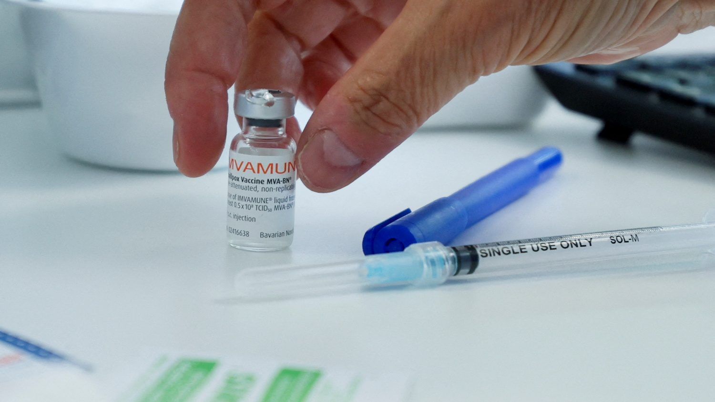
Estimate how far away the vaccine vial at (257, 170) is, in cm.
40.9
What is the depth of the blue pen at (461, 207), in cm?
42.2
